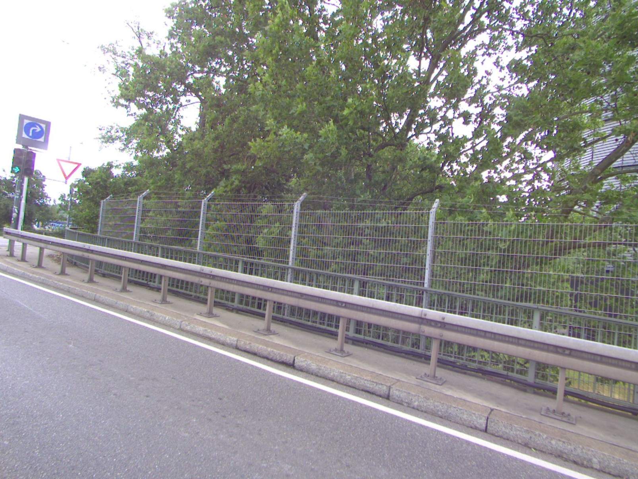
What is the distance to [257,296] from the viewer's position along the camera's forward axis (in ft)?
20.0

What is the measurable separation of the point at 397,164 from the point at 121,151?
17465 millimetres

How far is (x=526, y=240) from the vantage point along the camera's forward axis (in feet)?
18.7

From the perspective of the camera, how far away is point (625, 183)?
42.9 feet

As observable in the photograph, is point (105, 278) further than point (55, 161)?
No

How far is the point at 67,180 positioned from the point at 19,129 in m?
2.06

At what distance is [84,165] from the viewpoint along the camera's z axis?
17.4m

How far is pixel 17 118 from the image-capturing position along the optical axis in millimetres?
14136

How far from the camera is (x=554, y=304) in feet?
17.3

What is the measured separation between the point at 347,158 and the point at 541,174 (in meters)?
3.57

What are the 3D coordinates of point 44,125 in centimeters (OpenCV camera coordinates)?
(-970, -388, 1459)

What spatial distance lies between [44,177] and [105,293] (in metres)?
47.2

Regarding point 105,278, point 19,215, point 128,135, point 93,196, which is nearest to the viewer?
point 105,278

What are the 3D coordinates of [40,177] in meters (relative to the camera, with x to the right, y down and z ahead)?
(-30.92, -6.65, 45.78)

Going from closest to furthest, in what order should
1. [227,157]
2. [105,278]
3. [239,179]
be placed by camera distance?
[105,278], [239,179], [227,157]

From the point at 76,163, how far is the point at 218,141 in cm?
699

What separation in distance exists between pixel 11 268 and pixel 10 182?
41948 mm

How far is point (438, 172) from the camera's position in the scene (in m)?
7.67

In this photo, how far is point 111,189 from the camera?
1598 cm

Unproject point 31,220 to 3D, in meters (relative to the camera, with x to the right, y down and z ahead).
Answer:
(-31.30, -1.97, 44.80)

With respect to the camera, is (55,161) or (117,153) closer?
(55,161)

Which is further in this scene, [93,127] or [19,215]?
[19,215]

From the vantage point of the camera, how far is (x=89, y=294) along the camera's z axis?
25.8 feet
